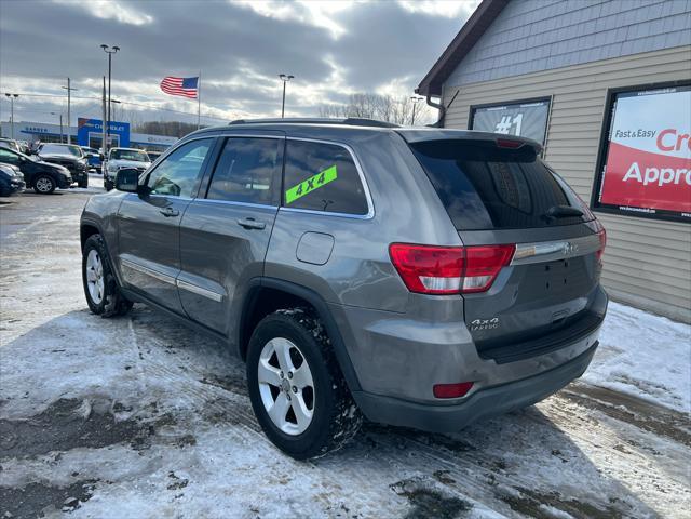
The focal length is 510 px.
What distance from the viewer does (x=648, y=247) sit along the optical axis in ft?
22.7

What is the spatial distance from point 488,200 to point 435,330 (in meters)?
0.71

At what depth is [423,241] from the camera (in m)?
2.28

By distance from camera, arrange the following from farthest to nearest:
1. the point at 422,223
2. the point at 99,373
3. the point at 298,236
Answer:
the point at 99,373, the point at 298,236, the point at 422,223

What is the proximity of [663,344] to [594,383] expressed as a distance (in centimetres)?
167

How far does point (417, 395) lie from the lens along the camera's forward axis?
2336mm

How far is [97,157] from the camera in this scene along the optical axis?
121ft

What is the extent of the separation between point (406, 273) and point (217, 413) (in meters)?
1.76

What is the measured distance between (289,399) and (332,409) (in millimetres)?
368

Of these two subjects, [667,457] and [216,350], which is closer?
[667,457]

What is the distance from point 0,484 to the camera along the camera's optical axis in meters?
2.53

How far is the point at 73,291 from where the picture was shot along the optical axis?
596 cm

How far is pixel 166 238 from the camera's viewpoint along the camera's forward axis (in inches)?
153

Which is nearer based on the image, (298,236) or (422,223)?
(422,223)

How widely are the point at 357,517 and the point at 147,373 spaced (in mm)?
2118

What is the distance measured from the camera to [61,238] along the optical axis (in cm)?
943

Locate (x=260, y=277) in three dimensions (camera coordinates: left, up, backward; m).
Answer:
(0.48, -0.10, -2.93)

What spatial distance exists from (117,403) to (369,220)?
216 centimetres

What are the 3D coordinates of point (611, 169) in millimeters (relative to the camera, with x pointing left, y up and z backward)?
(-3848, 1303, -7434)

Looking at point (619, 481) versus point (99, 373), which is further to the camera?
point (99, 373)

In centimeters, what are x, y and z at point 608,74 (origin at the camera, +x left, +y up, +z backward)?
(-382, 269, -748)

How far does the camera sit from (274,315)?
2.84 meters

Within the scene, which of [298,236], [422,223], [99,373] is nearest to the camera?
[422,223]
